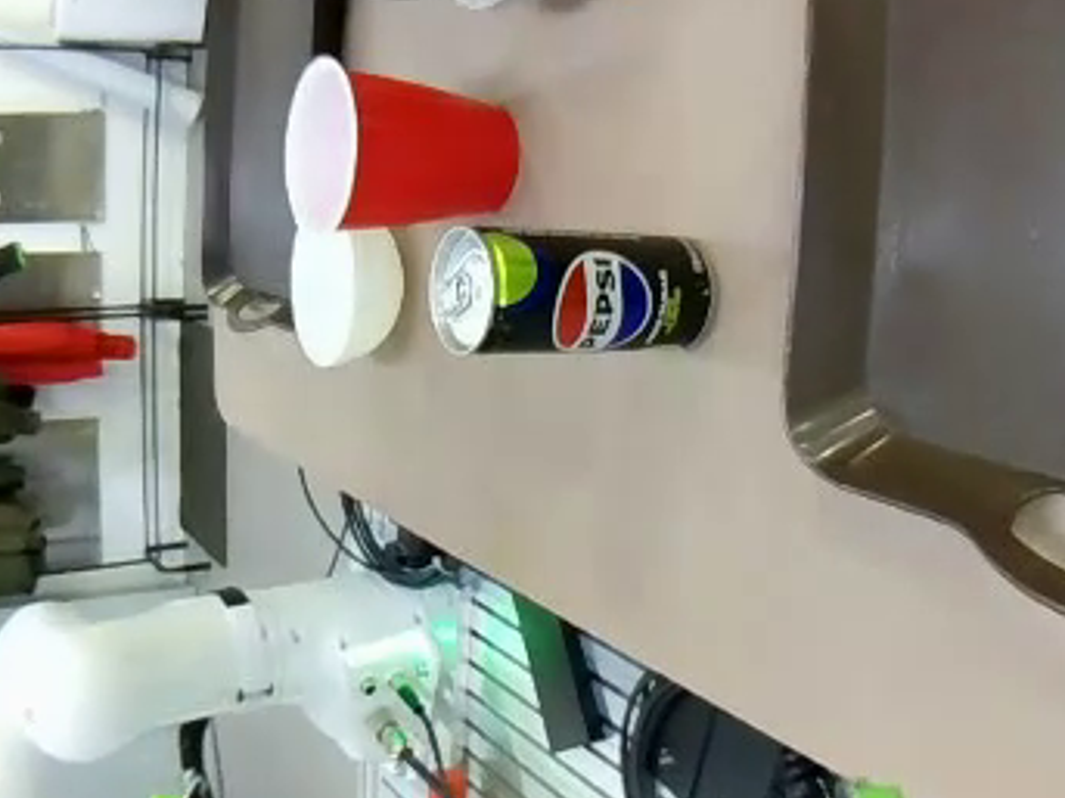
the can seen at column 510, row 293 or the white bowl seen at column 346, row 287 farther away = The white bowl.
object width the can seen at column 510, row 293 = 4.7 cm.
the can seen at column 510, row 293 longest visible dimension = 12.2 cm.
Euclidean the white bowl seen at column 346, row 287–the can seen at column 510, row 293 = 32.7 cm.
